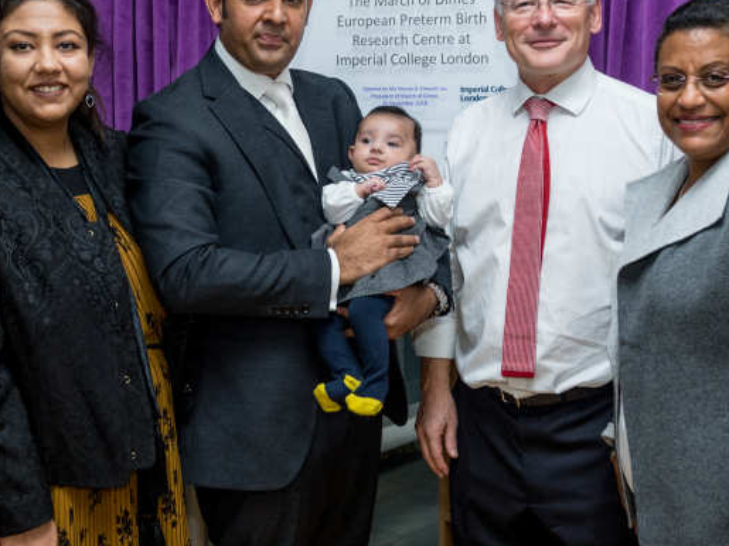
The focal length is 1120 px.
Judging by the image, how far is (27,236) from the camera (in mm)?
1954

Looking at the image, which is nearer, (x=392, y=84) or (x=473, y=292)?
(x=473, y=292)

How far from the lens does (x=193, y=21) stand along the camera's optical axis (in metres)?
3.37

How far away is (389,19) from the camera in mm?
3225

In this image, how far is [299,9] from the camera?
2.29 metres

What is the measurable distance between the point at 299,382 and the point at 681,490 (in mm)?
750

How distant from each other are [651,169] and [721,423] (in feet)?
2.00

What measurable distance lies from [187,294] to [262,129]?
39cm

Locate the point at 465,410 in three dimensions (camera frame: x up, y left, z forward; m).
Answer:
(-0.29, -0.21, 2.39)

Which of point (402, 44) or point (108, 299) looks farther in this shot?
point (402, 44)

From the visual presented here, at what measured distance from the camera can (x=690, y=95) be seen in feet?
5.99

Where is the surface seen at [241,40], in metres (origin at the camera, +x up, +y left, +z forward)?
(0.47, 0.25, 2.25)

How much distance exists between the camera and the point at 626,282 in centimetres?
196

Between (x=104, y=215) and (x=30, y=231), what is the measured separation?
0.19 metres

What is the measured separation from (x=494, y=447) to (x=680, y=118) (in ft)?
2.65

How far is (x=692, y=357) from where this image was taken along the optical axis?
183 cm

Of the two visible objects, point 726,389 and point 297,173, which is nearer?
point 726,389

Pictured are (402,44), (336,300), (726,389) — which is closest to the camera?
(726,389)

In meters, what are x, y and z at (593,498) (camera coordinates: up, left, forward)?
(-0.44, -0.45, 2.22)

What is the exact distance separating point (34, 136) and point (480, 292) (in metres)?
0.92

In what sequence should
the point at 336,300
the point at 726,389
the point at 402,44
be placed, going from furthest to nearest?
the point at 402,44 → the point at 336,300 → the point at 726,389

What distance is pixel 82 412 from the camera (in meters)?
1.98

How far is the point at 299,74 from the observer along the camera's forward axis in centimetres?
245
